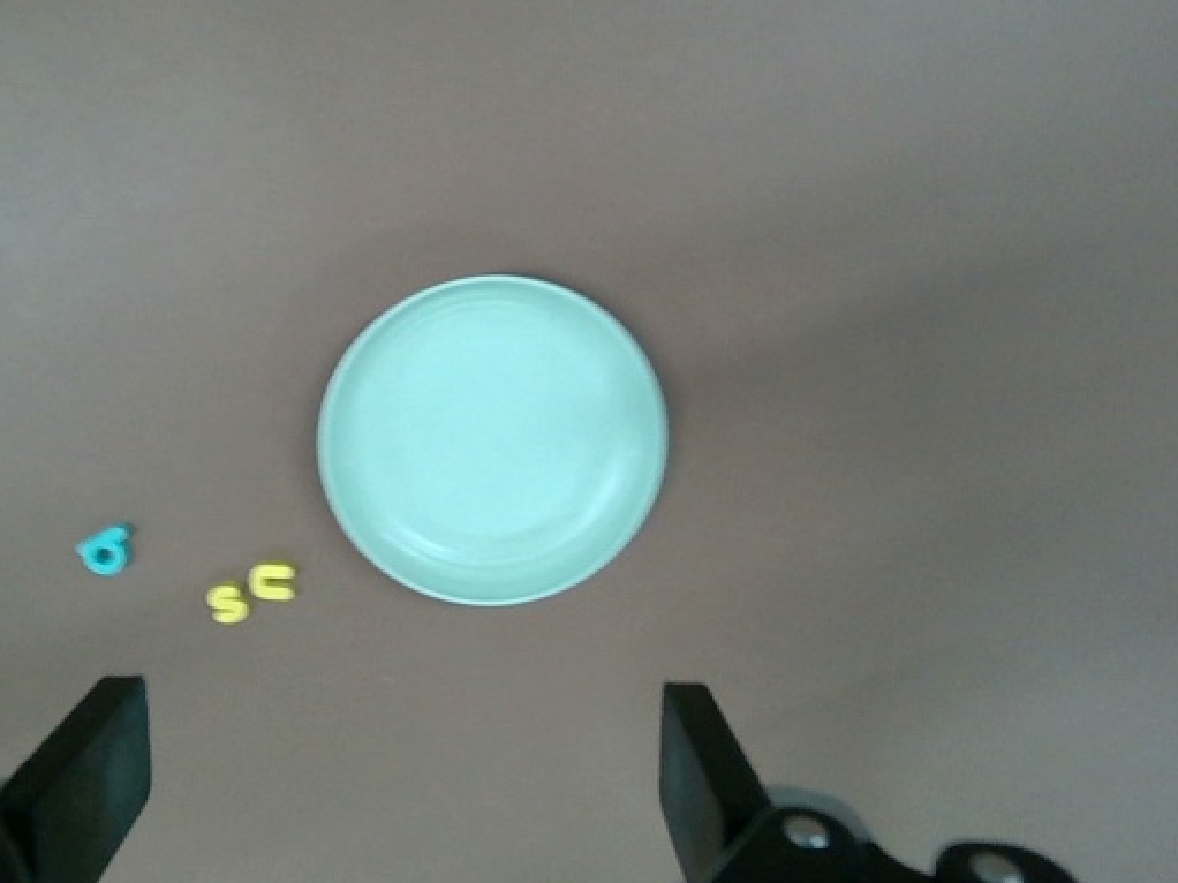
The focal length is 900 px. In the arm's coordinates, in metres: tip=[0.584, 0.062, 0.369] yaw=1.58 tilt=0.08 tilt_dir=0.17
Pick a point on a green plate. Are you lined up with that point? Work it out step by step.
Green plate: pixel (489, 439)
Spot straight below the gripper: (437, 360)
Offset right in the picture ≈ 0.030 m
Offset up in the picture ≈ -0.049 m
Picture right, in the arm's axes = (cos(yaw), sin(yaw)) = (cos(1.58), sin(1.58)) = (-0.009, 1.000)
Picture up, in the arm's axes = (-sin(yaw), cos(yaw)) = (-1.000, -0.009)
Move = offset right × picture right + offset up × picture up = 0.030 × (-0.009, 1.000) + (-0.049) × (-1.000, -0.009) = (0.049, 0.030) m
Goal = tip + move = (0.584, 0.062) + (0.049, 0.030) = (0.633, 0.092) m
Length of the move = √(0.049² + 0.030²) = 0.057 m
Lined up (within 0.02 m)? 0.057 ≥ 0.02, so no
